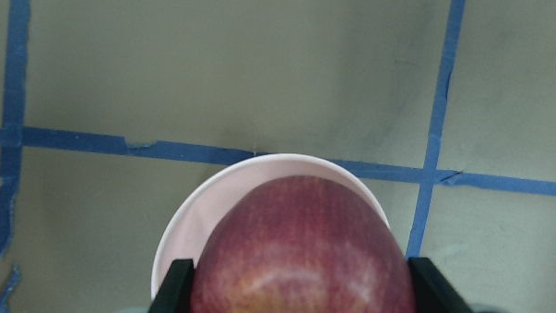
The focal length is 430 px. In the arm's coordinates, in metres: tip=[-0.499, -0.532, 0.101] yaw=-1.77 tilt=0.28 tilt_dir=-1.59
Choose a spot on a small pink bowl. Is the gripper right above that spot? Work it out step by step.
Small pink bowl: at (188, 231)
Going straight down, the gripper lands at: (299, 278)
Error right in the image ≈ -0.037 m
Error up in the image ≈ 0.009 m
Image right, in the arm's axes = (cos(yaw), sin(yaw)) = (cos(-1.77), sin(-1.77)) = (-0.198, -0.980)
Image up, in the arm's axes = (-sin(yaw), cos(yaw)) = (0.980, -0.198)
Move = error right × image right + error up × image up = -0.037 × (-0.198, -0.980) + 0.009 × (0.980, -0.198) = (0.016, 0.034) m
Target = tip + move = (-0.499, -0.532) + (0.016, 0.034) = (-0.483, -0.498) m
Length of the move = √(0.016² + 0.034²) = 0.038 m
Lined up (within 0.02 m)? 0.038 ≥ 0.02, so no
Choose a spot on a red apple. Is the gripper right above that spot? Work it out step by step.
Red apple: at (302, 300)
Going straight down, the gripper lands at: (299, 278)
Error right in the image ≈ -0.014 m
Error up in the image ≈ 0.013 m, ignoring height (the point only appears below the landing spot because of the viewpoint)
Image right, in the arm's axes = (cos(yaw), sin(yaw)) = (cos(-1.77), sin(-1.77)) = (-0.198, -0.980)
Image up, in the arm's axes = (-sin(yaw), cos(yaw)) = (0.980, -0.198)
Move = error right × image right + error up × image up = -0.014 × (-0.198, -0.980) + 0.013 × (0.980, -0.198) = (0.016, 0.011) m
Target = tip + move = (-0.499, -0.532) + (0.016, 0.011) = (-0.483, -0.521) m
Length of the move = √(0.016² + 0.011²) = 0.019 m
Lined up (within 0.02 m)? 0.019 < 0.02, so yes
